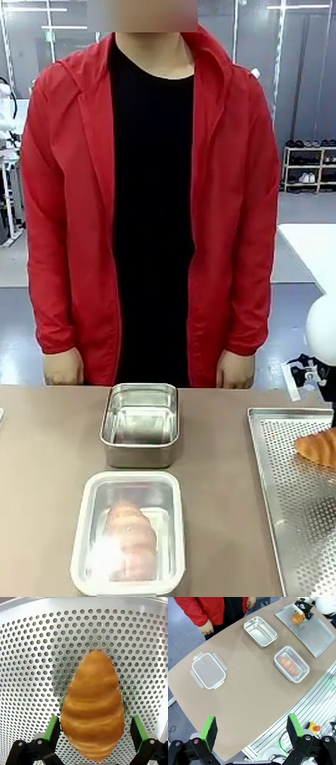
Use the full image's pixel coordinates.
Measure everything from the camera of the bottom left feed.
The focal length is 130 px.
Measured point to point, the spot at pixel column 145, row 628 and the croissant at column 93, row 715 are 10.5 cm apart.
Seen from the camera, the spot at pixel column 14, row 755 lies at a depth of 7.1 cm.
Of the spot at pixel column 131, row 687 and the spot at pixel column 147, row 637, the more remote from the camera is the spot at pixel column 131, row 687.
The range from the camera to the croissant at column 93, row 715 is 10.8 cm.
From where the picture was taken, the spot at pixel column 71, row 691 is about 12.0 cm away.
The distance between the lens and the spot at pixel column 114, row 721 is 10.9 cm.
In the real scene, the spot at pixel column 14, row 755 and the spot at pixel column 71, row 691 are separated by 7.6 cm, point to point.
